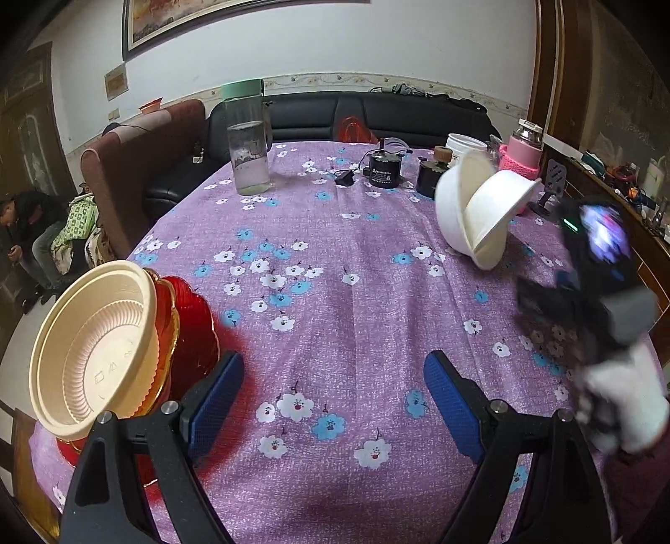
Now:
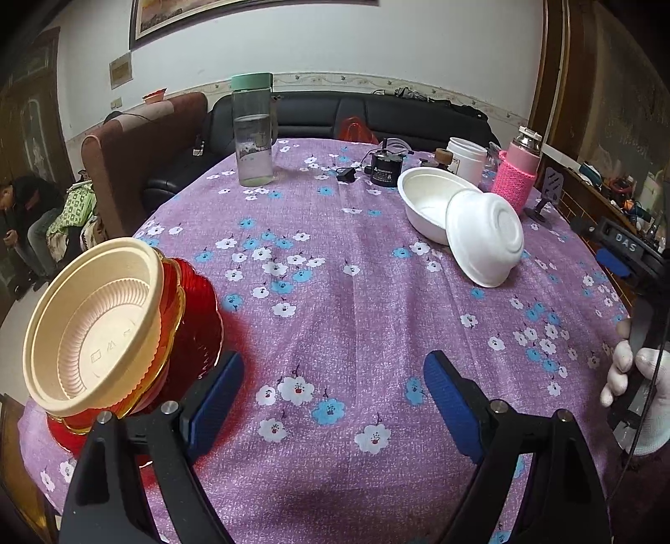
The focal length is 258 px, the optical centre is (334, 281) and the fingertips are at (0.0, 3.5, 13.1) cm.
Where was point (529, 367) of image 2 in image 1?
[535, 373]
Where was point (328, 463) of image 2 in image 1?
[328, 479]
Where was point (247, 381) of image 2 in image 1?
[247, 397]
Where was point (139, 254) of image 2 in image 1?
[132, 277]
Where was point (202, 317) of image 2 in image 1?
[198, 337]
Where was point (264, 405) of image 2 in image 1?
[263, 422]
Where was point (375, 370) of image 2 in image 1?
[375, 384]
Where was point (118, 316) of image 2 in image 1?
[118, 338]
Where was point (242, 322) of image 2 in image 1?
[241, 338]
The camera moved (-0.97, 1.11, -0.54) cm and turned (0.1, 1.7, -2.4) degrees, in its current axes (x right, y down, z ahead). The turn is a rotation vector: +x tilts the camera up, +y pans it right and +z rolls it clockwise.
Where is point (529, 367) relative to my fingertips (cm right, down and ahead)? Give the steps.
Match in image 1: (535, 373)
Lens distortion: too large to triangulate
Depth ≈ 19.7 cm
Right of the camera ≈ 19.9 cm
Down from the camera ≈ 8.8 cm
Offset = (right, down, depth) - fingertips = (19.9, 8.8, 19.7) - (0.0, 3.5, 13.1) = (19.9, 5.3, 6.6) cm
Between the fingers? no
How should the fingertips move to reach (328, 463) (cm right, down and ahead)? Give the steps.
Match in image 1: (328, 479)
Lens distortion: too large to triangulate
Depth ≈ 14.0 cm
Right of the camera ≈ -0.4 cm
Down from the camera ≈ 12.1 cm
Offset = (right, down, depth) - fingertips = (-0.4, 12.1, 14.0) - (0.0, 3.5, 13.1) = (-0.4, 8.6, 0.9) cm
Between the fingers? no
